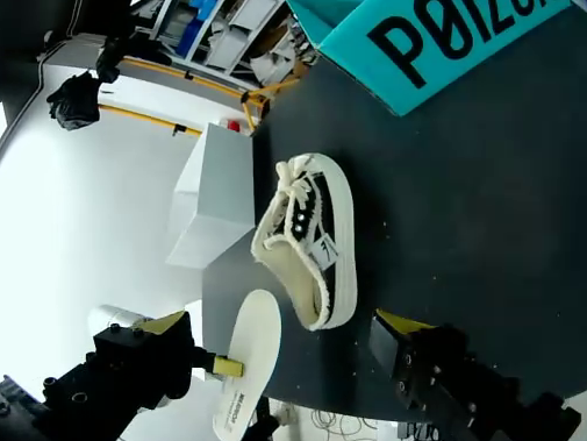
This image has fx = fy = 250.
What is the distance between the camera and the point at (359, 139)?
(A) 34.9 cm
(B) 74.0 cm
A
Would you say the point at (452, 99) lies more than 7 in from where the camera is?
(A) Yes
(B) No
A
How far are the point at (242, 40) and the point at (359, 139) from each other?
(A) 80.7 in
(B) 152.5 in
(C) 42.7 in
A
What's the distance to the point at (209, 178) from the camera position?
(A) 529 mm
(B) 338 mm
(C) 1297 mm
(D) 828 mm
A
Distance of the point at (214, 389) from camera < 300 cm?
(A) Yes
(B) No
A
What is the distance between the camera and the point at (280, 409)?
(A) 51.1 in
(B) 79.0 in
A
